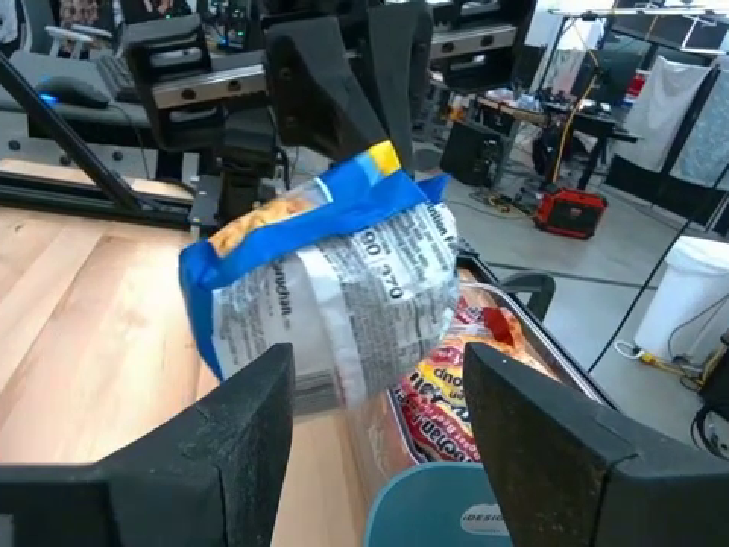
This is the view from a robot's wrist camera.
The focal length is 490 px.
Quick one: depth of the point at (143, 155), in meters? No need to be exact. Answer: Approximately 0.94 m.
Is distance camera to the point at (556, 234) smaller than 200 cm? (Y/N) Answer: N
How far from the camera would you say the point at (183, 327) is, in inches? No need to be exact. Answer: It's roughly 19 in from the lens.
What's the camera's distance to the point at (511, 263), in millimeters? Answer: Roughly 3136 mm from the viewpoint.
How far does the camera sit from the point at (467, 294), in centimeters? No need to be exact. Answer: 48 cm.
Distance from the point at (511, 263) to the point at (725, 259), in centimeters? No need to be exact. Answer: I'd say 109 cm.
